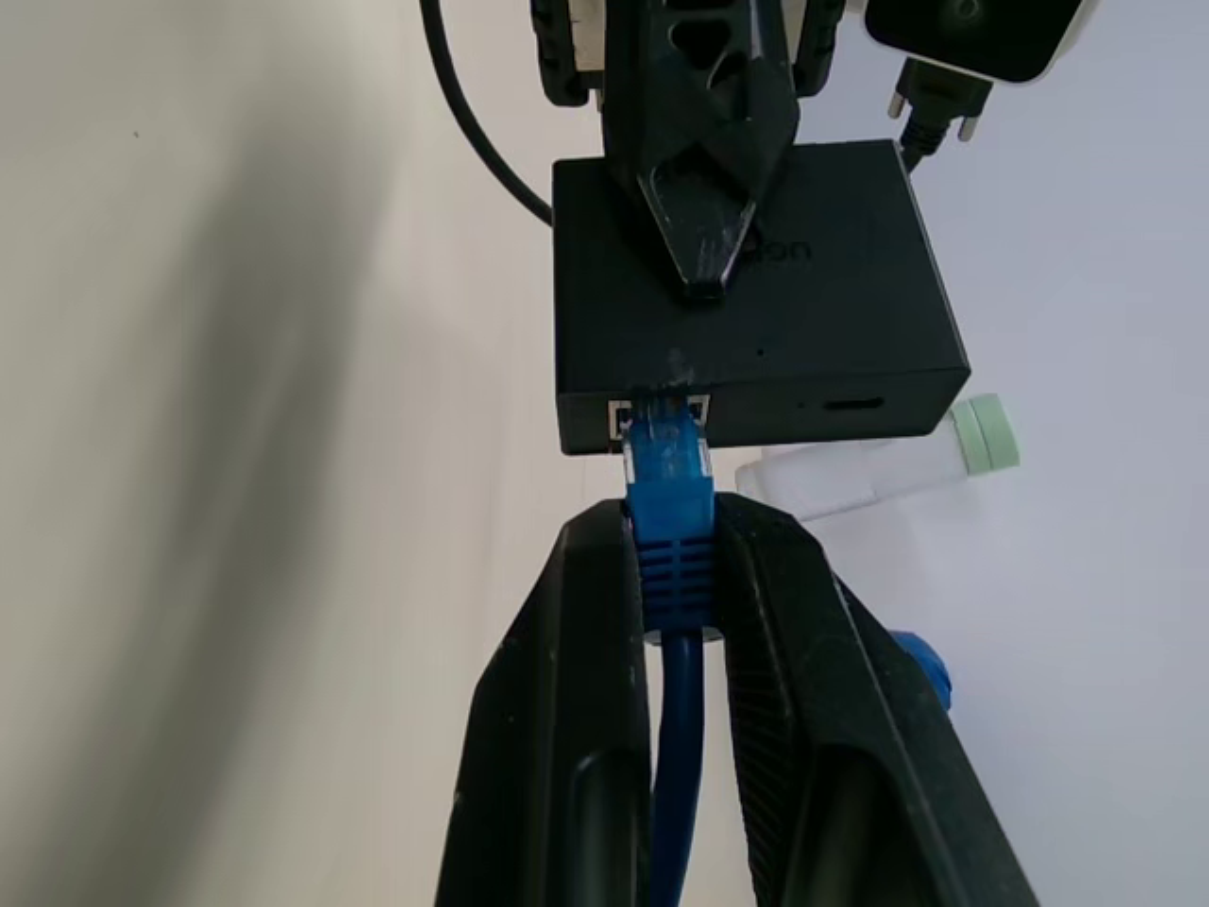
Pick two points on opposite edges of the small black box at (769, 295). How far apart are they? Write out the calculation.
Real span ≈ 5.4 cm
Opposite edges: (557, 309), (941, 285)
Span in pixels = √((941 - 557)² + (309 - 285)²) = 385 px
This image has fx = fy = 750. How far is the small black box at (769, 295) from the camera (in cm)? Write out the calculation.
Distance = focal length × real span / span in pixels = 750 × 5.4 / 385 = 10.5 cm
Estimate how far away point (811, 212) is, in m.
0.108
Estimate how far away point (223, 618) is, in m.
0.154
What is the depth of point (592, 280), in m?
0.104
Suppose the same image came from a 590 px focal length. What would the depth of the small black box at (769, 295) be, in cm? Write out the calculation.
Distance = focal length × real span / span in pixels = 590 × 5.4 / 385 = 8.3 cm
